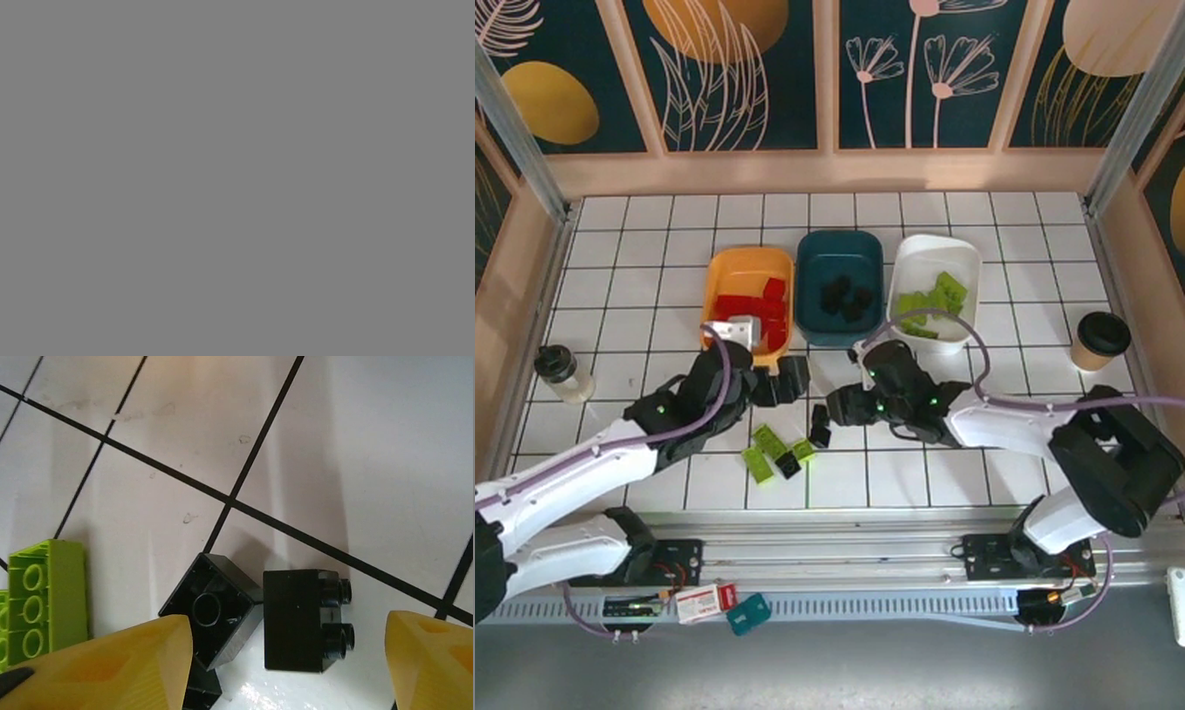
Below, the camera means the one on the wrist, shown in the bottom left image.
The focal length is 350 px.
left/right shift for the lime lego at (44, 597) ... left 12.0 cm
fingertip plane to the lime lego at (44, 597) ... 6.4 cm
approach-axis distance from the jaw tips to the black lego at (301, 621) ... 1.3 cm
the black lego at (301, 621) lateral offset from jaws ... right 0.5 cm
